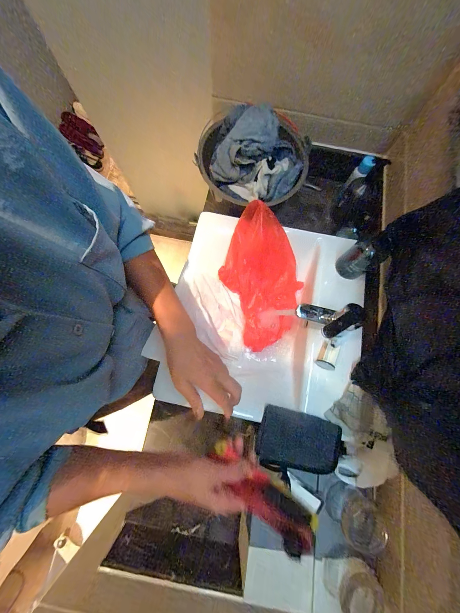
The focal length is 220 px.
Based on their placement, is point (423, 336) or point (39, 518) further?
point (423, 336)

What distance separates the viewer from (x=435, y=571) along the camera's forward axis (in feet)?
0.99

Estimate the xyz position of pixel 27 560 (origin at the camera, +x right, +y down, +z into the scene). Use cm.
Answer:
(-70.6, 88.3, 75.8)

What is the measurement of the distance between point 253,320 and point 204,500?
0.33 meters

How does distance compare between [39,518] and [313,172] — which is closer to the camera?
[39,518]

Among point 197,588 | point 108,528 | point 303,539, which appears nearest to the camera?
point 303,539

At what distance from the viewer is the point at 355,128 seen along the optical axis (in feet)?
1.77

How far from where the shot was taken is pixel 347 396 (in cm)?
41.8

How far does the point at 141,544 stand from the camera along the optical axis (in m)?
0.43

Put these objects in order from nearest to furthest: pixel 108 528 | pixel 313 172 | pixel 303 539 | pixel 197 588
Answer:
pixel 303 539, pixel 197 588, pixel 108 528, pixel 313 172

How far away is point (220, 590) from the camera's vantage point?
1.257ft

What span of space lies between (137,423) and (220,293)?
0.47 meters

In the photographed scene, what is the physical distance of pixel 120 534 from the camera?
1.447ft

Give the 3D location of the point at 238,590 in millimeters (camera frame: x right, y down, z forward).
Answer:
(16, 502, 386)

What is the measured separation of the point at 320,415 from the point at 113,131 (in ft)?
3.97

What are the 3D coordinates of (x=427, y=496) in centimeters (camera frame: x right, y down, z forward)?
(30.5, 29.4, 33.6)

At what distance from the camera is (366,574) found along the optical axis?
339 millimetres

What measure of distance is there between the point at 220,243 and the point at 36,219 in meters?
0.35

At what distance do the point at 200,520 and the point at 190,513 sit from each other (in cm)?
2.7

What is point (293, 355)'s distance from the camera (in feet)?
1.63

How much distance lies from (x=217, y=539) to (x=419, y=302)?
24.55 inches

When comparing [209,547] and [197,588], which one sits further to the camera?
[209,547]

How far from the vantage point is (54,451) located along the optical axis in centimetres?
30.1
